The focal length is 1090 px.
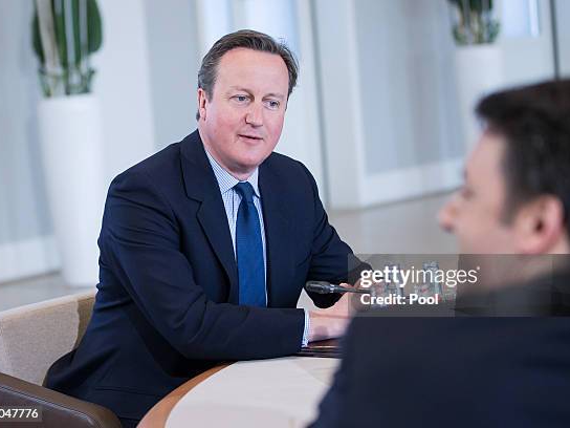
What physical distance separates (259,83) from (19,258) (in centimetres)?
452

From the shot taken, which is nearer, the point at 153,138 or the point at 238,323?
the point at 238,323

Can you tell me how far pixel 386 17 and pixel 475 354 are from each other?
315 inches

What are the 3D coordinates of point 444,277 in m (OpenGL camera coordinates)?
(0.32, -0.13, -2.18)

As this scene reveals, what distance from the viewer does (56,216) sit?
242 inches

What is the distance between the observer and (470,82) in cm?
850

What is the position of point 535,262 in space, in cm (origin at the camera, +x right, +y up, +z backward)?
(24, -5, -106)

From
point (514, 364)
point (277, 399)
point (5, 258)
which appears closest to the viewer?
point (514, 364)

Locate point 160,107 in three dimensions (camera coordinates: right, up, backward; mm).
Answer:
(-833, 713, -7320)

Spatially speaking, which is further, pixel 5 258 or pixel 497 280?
pixel 5 258

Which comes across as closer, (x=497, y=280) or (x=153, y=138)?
(x=497, y=280)

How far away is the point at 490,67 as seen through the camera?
8.42 metres

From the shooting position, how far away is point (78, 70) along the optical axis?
20.2ft

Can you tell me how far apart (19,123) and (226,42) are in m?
4.32

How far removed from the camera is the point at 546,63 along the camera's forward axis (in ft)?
34.0

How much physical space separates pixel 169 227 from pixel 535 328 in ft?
4.27

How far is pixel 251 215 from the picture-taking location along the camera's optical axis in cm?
239

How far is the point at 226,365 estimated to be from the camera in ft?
6.75

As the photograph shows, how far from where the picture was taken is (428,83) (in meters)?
9.27

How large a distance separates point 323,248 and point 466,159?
1518mm

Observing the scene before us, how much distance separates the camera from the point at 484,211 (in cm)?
103

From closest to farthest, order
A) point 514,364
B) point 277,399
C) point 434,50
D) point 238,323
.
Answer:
point 514,364 → point 277,399 → point 238,323 → point 434,50

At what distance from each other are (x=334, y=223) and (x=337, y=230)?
424 millimetres
